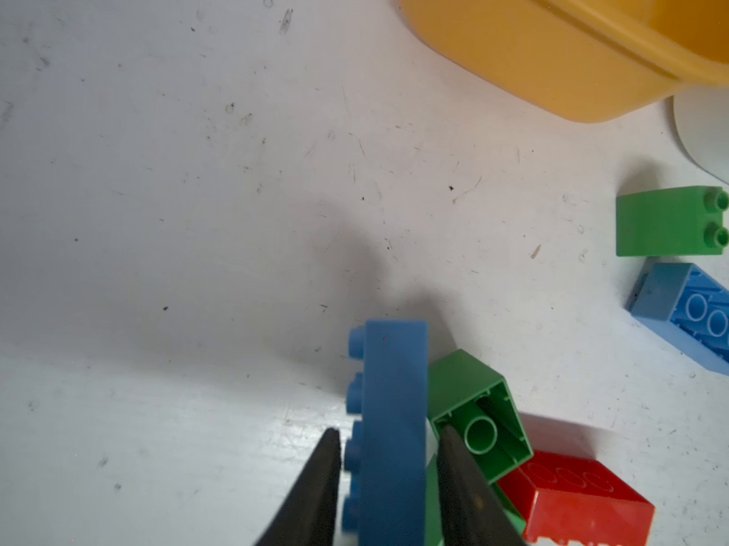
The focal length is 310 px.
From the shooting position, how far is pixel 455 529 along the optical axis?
73 millimetres

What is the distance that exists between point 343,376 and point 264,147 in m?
0.104

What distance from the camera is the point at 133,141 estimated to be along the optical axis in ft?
0.438

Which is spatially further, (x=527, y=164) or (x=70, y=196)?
(x=527, y=164)

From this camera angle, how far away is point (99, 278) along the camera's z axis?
13.4 cm

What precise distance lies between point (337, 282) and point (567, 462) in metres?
0.146

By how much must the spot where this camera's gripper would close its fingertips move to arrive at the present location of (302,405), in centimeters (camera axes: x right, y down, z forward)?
(-3.4, 0.7, 4.9)

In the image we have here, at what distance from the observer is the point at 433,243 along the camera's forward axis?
0.148m

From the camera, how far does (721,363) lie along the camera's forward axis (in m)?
0.146

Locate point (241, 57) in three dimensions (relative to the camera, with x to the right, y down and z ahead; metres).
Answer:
(-0.053, -0.088, 0.137)

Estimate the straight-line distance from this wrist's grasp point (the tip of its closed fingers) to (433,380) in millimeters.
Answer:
47

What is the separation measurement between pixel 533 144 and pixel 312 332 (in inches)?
5.63

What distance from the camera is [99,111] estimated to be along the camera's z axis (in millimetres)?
132

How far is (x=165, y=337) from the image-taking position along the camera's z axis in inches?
5.39

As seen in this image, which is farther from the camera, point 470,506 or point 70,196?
point 70,196

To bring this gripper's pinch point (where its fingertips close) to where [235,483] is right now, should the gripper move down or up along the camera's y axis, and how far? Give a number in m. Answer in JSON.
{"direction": "down", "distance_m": 0.038}

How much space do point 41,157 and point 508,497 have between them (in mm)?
235

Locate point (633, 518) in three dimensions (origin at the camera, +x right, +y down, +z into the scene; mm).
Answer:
(121, 103, 131)

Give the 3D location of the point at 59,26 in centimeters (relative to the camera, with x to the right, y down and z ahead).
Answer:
(-12.0, -9.1, 12.9)

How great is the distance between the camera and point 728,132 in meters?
0.137

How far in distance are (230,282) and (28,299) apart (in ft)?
0.241

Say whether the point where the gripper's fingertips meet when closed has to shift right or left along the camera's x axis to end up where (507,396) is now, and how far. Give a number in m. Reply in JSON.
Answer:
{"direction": "right", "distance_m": 0.049}

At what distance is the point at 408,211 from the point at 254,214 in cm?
7.0

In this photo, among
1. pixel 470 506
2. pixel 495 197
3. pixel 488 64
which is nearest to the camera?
pixel 470 506

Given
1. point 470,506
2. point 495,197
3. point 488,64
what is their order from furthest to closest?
point 495,197
point 488,64
point 470,506

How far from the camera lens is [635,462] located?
0.165 meters

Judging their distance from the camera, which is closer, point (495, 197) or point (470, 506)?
point (470, 506)
